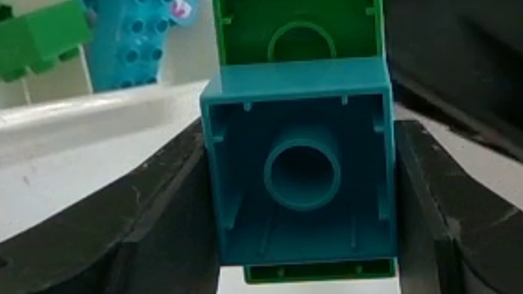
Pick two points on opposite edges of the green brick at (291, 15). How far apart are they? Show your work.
Actual size ≈ 3.1 cm
Edge pixels: (215, 20), (381, 10)
Apparent size = √((381 - 215)² + (20 - 10)²) = 166 px
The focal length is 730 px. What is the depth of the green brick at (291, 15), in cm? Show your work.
Distance = focal length × actual size / apparent size = 730 × 3.1 / 166 = 13.6 cm
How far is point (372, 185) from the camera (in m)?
0.127
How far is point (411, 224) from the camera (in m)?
0.109
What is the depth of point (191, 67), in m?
0.445
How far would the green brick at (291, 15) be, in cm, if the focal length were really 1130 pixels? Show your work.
Distance = focal length × actual size / apparent size = 1130 × 3.1 / 166 = 21.1 cm
